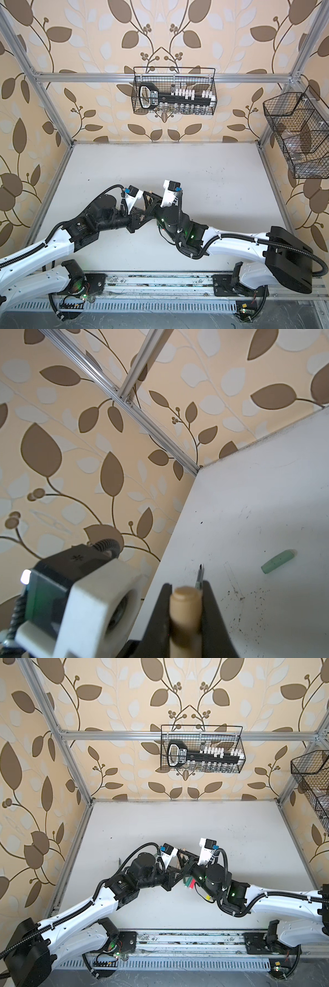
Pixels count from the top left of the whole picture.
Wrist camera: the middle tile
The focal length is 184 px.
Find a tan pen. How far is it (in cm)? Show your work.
Position in the image: (185, 616)
Edges: (170, 622), (201, 622)
Apparent size = 201 − 170 = 31 px
Physical size ≈ 1.2 cm
Distance from the camera = focal length × physical size ÷ apparent size = 184 × 1.2 ÷ 31 = 7.1 cm
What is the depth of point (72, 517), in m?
0.56
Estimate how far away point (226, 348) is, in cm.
46.2
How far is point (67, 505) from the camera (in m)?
0.56
